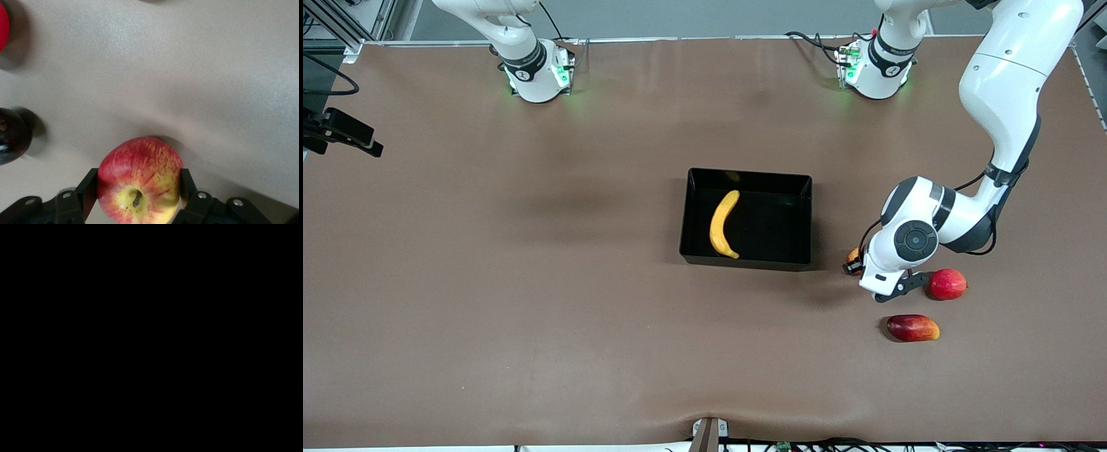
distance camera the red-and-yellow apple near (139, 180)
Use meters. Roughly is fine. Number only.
0.13
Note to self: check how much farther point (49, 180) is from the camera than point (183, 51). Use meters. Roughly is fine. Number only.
0.07
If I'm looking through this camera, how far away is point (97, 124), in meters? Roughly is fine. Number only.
0.19
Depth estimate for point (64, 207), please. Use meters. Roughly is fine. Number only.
0.10
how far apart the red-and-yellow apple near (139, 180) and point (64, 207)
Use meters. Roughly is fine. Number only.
0.05
